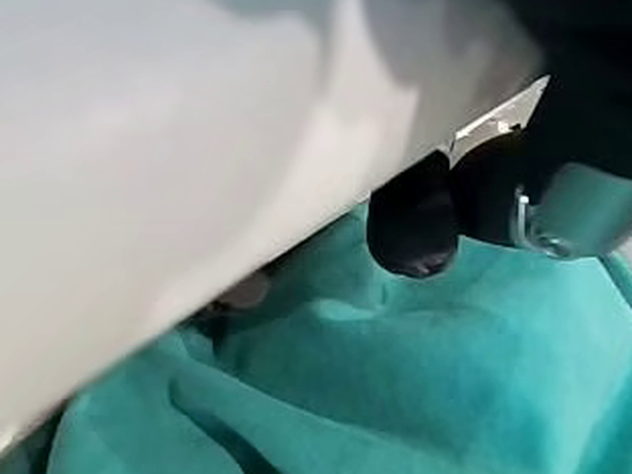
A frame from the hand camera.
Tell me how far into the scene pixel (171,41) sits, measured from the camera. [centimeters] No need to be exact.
around 6cm
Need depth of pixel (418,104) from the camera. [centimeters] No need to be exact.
around 8cm
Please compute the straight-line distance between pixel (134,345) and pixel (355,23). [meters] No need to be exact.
around 0.04m
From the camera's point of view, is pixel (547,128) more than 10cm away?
nope
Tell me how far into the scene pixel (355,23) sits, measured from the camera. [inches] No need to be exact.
around 3in
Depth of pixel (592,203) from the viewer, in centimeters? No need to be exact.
around 10cm
